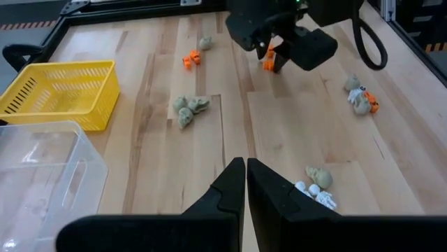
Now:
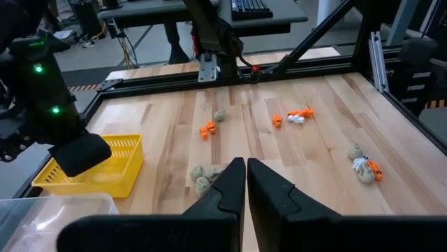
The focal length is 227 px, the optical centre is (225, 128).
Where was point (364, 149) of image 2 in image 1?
[361, 80]
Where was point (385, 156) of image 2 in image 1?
[383, 88]
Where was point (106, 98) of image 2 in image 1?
[73, 24]
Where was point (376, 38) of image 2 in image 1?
out of view
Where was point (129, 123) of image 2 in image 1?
[102, 52]
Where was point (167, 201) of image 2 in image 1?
[147, 133]
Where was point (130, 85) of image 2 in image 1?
[100, 9]
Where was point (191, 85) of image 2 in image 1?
[172, 10]
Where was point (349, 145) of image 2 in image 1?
[346, 76]
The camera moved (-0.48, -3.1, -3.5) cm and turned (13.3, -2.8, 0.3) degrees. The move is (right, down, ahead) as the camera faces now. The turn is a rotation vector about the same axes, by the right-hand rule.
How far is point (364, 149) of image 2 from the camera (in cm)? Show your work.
In image 1: (361, 80)
Lens distortion: small
With the camera's turn undone = (361, 80) rotated by (-13.3, 2.8, -0.3) degrees = (373, 132)
Disparity in y = 132 - 149 = -17 px
Pixels from centre = 132 - 128 = 4 px
Depth = (focal length · move down - pixels from centre · move ahead) / disparity = (227 · (-3.1) - 4 · (-3.5)) / (-17) = (-703.7 - (-14)) / (-17) = -689.7 / (-17) = 40.6 cm
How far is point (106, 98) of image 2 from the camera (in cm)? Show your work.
In image 1: (73, 24)
Lens distortion: small
With the camera's turn undone = (73, 24) rotated by (-13.3, 2.8, -0.3) degrees = (98, 85)
Disparity in y = 85 - 98 = -13 px
Pixels from centre = 85 - 128 = -43 px
Depth = (focal length · move down - pixels from centre · move ahead) / disparity = (227 · (-3.1) - (-43) · (-3.5)) / (-13) = (-703.7 - 150.5) / (-13) = -854.2 / (-13) = 65.7 cm
